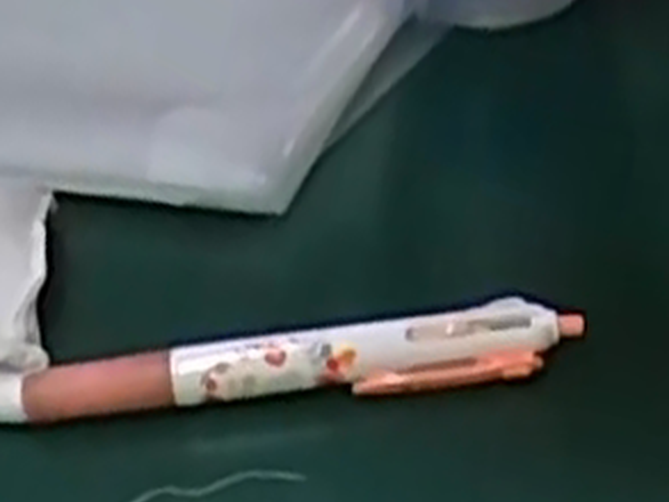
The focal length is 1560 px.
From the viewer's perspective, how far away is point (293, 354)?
0.36 m

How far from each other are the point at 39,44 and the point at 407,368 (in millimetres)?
179

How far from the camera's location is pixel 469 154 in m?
0.51

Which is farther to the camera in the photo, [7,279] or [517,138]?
[517,138]

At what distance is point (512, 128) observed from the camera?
20.22 inches

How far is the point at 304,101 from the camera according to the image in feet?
1.44

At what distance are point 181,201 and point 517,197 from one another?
13.1cm

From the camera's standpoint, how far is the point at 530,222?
49.5 centimetres

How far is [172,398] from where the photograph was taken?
0.36 m

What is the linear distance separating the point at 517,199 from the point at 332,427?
0.580ft

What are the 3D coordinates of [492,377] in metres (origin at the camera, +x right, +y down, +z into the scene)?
(0.036, 0.029, 0.355)

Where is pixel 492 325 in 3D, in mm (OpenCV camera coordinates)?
(36, 17, 355)

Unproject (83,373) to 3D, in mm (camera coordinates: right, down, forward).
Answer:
(-58, 28, 360)

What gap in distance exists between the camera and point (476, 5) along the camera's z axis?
50.8 cm

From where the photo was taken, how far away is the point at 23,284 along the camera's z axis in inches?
15.42

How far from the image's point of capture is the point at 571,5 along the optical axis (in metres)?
0.51

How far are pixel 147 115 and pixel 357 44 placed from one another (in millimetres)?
73

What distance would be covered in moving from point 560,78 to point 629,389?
18.0 cm

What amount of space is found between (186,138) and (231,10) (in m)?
0.06
